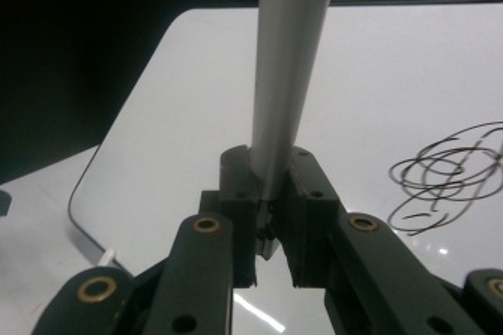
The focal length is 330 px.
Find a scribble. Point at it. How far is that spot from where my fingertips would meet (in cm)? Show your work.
Where the fingertips would meet: at (261, 173), depth ≈ 11.2 cm
Scribble: at (455, 170), depth ≈ 19.2 cm
Ahead = object depth - fingertip depth = 19.2 - 11.2 = 8.0 cm
Right of the fingertips ≈ 12.2 cm
Down from the fingertips ≈ 0.3 cm
Straight-line distance = sqrt(ahead^2 + right^2 + down^2) = sqrt(8.0^2 + 12.2^2 + 0.3^2) = 14.6 cm
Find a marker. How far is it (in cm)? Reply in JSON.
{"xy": [289, 71], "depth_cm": 6.7}
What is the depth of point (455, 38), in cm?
22.3
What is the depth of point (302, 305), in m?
0.20
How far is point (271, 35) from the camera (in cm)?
6.3
